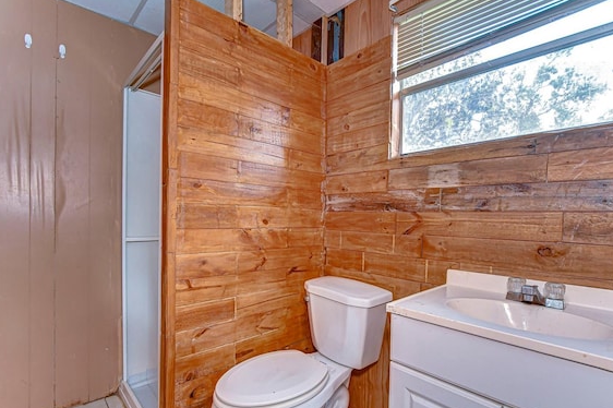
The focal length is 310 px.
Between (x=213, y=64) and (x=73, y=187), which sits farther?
(x=73, y=187)

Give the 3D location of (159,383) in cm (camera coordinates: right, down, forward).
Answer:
(-62, 76, 132)

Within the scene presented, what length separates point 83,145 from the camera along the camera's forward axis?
1.89m

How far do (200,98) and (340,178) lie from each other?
84 centimetres

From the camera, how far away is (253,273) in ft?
5.15

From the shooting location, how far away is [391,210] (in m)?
1.56

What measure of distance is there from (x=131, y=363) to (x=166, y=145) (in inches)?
59.5

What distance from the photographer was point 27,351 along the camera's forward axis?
1707 millimetres

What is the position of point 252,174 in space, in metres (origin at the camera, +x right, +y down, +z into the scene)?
(-0.27, -0.15, 1.58)

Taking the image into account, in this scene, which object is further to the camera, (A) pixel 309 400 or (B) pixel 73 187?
(B) pixel 73 187

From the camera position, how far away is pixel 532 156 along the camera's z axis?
113 cm

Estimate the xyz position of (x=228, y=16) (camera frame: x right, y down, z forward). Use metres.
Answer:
(-0.36, -0.88, 1.50)

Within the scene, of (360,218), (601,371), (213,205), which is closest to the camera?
(601,371)

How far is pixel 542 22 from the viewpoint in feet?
3.76

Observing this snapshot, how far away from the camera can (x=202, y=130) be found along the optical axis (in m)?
1.41

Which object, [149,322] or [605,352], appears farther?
[149,322]

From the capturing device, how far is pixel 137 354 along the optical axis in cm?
203

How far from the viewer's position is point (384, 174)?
1.59m

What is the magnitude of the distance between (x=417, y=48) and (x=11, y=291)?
7.89ft

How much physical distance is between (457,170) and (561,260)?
0.50m

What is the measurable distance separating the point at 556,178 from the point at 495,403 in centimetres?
78

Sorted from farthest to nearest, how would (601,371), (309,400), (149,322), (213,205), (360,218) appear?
(149,322) > (360,218) > (213,205) > (309,400) > (601,371)

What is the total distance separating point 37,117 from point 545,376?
243 centimetres
